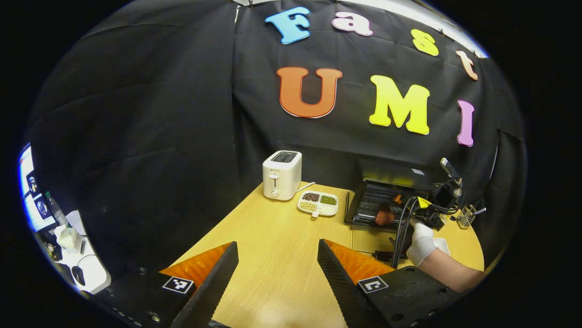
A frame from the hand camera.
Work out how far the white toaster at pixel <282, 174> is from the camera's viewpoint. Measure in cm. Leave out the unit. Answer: 58.9
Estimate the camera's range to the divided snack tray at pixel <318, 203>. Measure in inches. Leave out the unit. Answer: 24.4
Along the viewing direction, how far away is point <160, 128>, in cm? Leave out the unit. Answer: 52.9
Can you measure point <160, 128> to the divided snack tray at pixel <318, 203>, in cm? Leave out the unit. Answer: 72.2
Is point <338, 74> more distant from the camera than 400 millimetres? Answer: yes
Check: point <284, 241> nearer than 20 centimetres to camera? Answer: no
